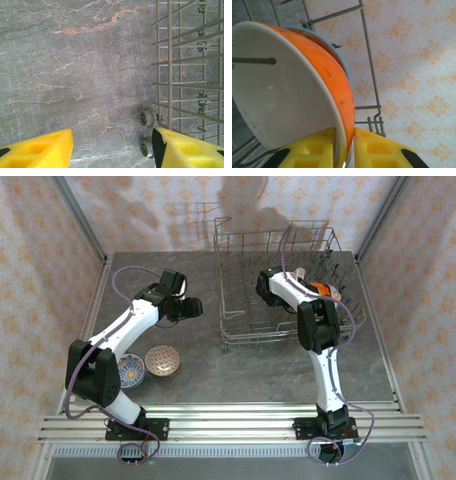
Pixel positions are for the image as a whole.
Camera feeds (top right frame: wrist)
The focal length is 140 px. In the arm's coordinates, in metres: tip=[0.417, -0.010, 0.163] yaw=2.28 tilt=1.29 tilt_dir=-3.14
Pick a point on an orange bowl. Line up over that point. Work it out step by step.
Orange bowl: at (340, 84)
Spot straight below the gripper: (254, 134)
Error right in the picture ≈ -0.026 m (as if seen from straight overhead; perspective puts the point's pixel right of the landing spot)
Error up in the picture ≈ 0.026 m
Picture right, in the arm's axes = (cos(yaw), sin(yaw)) = (cos(2.28), sin(2.28)) = (-0.651, 0.759)
Picture up, in the arm's axes = (-sin(yaw), cos(yaw)) = (-0.759, -0.651)
Move = error right * picture right + error up * picture up = -0.026 * (-0.651, 0.759) + 0.026 * (-0.759, -0.651) = (-0.003, -0.037) m
Goal = tip + move = (0.417, -0.010) + (-0.003, -0.037) = (0.414, -0.047) m
Distance to move = sqrt((-0.003)^2 + (-0.037)^2) = 0.037 m
Already lined up (within 0.02 m)? 0.037 >= 0.02, so no
